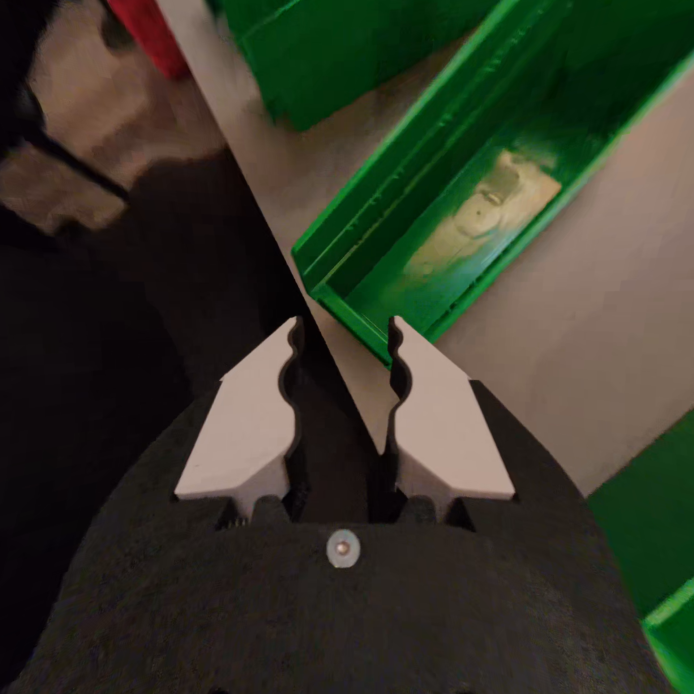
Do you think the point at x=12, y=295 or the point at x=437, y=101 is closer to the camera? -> point at x=437, y=101
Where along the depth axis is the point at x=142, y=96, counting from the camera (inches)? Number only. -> 50.6
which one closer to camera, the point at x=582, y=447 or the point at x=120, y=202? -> point at x=582, y=447
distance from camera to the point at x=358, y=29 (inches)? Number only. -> 9.3
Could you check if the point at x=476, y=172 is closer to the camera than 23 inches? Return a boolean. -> true
